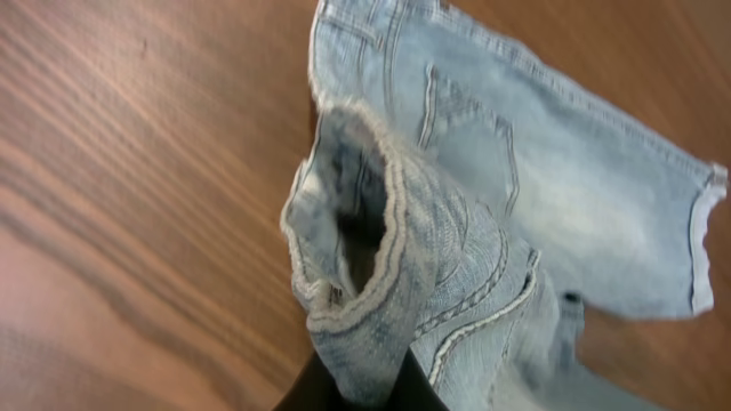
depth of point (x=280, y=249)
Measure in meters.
Approximately 0.261 m.
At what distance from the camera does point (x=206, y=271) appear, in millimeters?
Its depth is about 242 mm.
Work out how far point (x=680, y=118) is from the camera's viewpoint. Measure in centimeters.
45.3 cm.
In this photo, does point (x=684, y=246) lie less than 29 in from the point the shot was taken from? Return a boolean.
true
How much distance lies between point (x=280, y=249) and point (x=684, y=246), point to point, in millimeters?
roughly 467 mm
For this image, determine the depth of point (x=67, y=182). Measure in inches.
Its depth is about 8.4 in.
